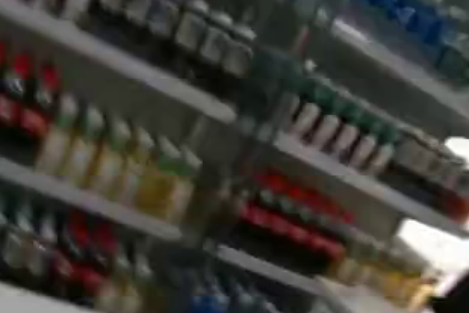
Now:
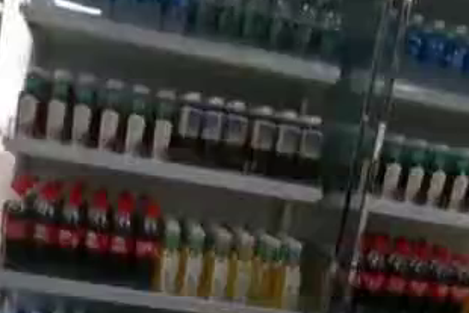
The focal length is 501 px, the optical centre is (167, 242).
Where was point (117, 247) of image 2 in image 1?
[0, 110]
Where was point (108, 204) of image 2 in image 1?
[2, 60]
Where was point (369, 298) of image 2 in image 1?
[250, 232]
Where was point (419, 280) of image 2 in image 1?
[301, 227]
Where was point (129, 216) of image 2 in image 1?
[23, 81]
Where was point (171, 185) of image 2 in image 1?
[83, 61]
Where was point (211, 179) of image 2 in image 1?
[123, 64]
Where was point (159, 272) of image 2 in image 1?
[43, 151]
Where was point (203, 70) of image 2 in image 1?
out of view
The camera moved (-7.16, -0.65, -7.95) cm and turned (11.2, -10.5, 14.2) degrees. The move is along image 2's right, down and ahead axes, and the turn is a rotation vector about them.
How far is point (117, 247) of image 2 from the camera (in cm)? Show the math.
Same point in image 1: (0, 110)
Lens distortion: small
Corrected for the turn = (0, 110) rotated by (-11.2, 10.5, -14.2) degrees = (86, 244)
Shift in x = 86 - 117 = -31 px
Pixels from centre = 86 - 167 = -81 px
Depth = (focal length * move right - pixels from centre * move ahead) / shift = (501 * (-7.16) - (-81) * (-7.95)) / (-31) = (-3587.16 - 643.95) / (-31) = -4231.11 / (-31) = 136.5 cm
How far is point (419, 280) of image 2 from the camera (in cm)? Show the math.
Same point in image 1: (301, 227)
Lens distortion: small
Corrected for the turn = (301, 227) rotated by (-11.2, 10.5, -14.2) degrees = (410, 280)
Shift in x = 410 - 419 = -9 px, too small to triangulate
Estimated depth: about 148.9 cm
